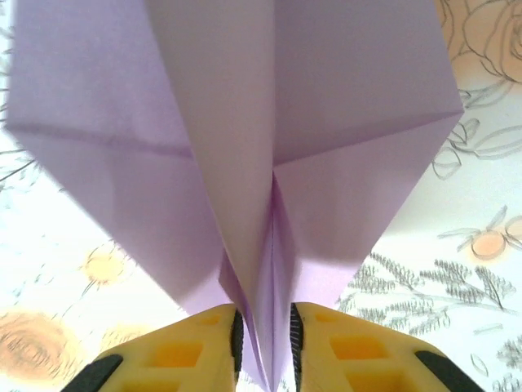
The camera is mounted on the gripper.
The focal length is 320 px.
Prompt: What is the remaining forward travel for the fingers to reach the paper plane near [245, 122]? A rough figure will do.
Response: 2 cm

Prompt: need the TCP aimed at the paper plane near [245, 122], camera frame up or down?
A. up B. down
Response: A

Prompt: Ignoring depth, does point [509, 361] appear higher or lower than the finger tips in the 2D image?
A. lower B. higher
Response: A

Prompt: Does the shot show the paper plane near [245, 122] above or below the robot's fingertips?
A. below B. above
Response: B

